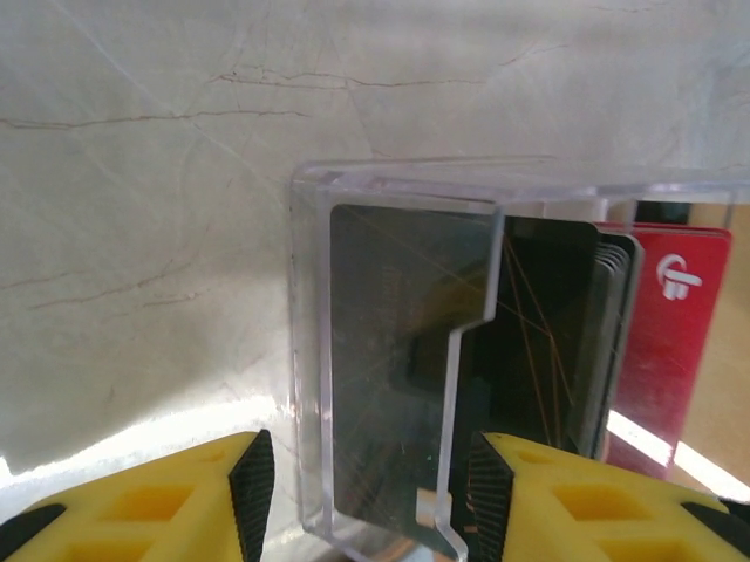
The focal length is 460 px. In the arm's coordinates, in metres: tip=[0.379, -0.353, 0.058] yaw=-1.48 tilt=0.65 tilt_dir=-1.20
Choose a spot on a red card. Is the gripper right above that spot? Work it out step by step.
Red card: pixel (683, 256)
Going straight down, the gripper lands at: (291, 387)
Error right in the picture ≈ 0.070 m
Error up in the picture ≈ 0.036 m
Picture right, in the arm's axes = (cos(yaw), sin(yaw)) = (cos(-1.48), sin(-1.48)) = (0.091, -0.996)
Picture up, in the arm's axes = (-sin(yaw), cos(yaw)) = (0.996, 0.091)
Move = error right × picture right + error up × picture up = 0.070 × (0.091, -0.996) + 0.036 × (0.996, 0.091) = (0.042, -0.066) m
New position = tip + move = (0.379, -0.353) + (0.042, -0.066) = (0.421, -0.419) m
Distance to move = √(0.042² + (-0.066)²) = 0.078 m
Lined up (within 0.02 m)? 0.078 ≥ 0.02, so no
